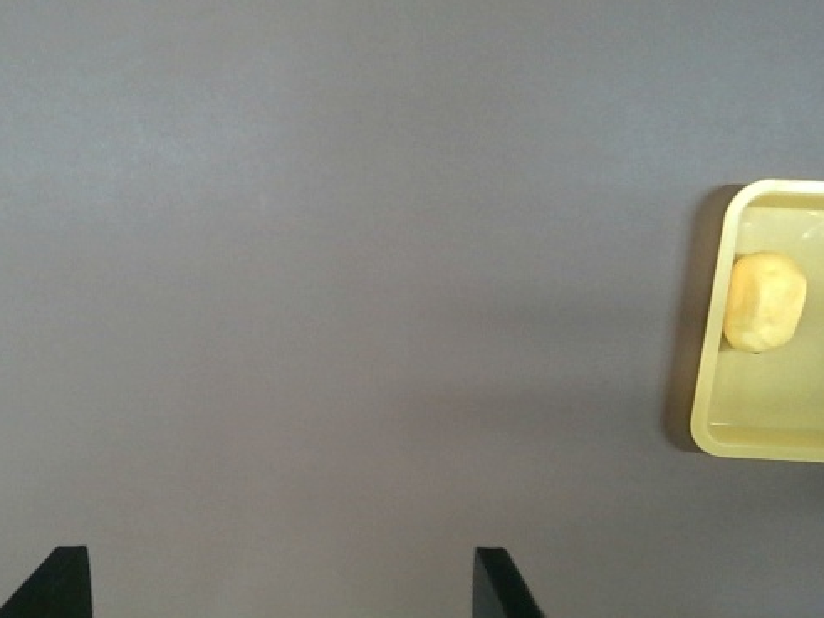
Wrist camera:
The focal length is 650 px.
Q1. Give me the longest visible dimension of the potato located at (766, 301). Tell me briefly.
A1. 0.091 metres.

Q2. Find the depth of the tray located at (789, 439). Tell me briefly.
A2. Close to 0.623 metres.

